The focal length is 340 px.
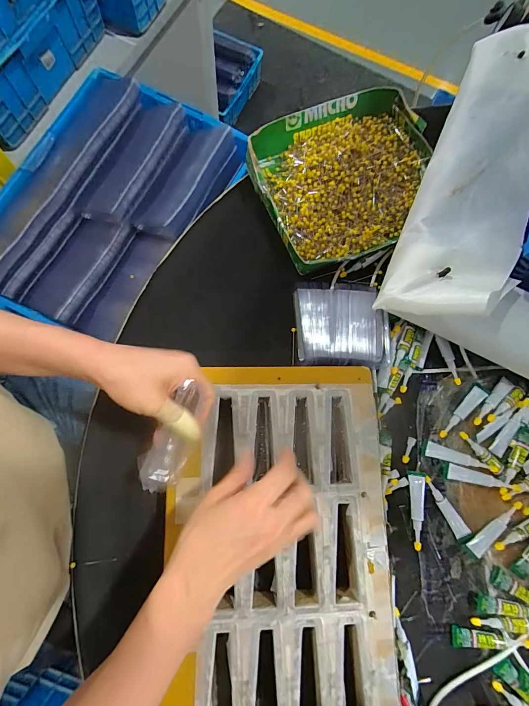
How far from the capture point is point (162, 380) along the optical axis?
0.936 feet

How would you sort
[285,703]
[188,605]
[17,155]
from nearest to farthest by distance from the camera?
[188,605], [285,703], [17,155]

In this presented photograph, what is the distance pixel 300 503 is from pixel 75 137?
28.03 inches

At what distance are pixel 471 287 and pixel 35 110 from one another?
81.6 centimetres

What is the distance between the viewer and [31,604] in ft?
0.81

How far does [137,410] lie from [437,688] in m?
0.44

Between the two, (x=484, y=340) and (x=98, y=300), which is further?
(x=98, y=300)

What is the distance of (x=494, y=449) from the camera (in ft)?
1.36

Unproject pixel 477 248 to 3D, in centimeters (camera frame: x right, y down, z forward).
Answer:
(23.4, -11.5, 36.8)

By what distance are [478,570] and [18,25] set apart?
1.03m

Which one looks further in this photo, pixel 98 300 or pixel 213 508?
pixel 98 300

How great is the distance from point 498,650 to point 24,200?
35.76 inches

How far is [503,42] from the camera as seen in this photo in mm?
478

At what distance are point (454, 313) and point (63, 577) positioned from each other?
1.470ft

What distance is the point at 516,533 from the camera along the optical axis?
0.39m

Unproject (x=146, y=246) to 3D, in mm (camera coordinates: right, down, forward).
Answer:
(-212, -190, 601)

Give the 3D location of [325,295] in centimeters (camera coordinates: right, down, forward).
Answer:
(7.8, -7.3, 42.6)

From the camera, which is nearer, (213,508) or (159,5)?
(213,508)

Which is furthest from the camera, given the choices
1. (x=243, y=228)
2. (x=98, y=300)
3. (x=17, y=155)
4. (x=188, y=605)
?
(x=17, y=155)

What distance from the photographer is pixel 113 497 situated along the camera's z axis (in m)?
0.37

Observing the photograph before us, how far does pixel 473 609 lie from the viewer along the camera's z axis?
0.38 metres

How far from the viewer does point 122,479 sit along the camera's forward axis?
0.37 m

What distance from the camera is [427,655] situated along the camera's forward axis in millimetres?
371
